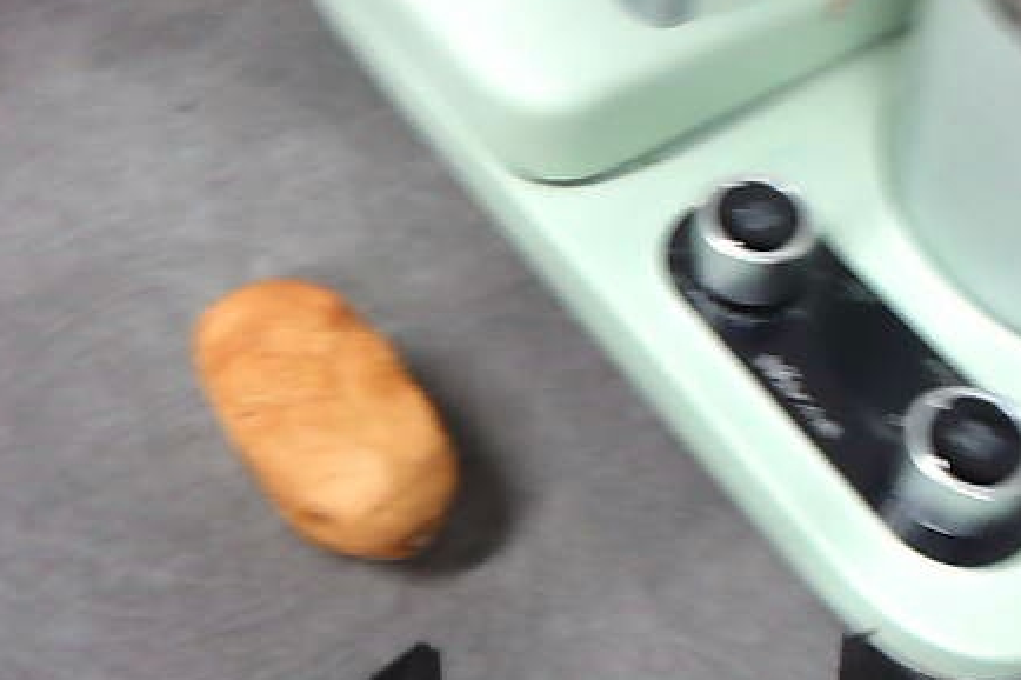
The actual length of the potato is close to 3.6 inches.
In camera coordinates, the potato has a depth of 11.3 inches.
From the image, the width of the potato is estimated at 1.9 inches.
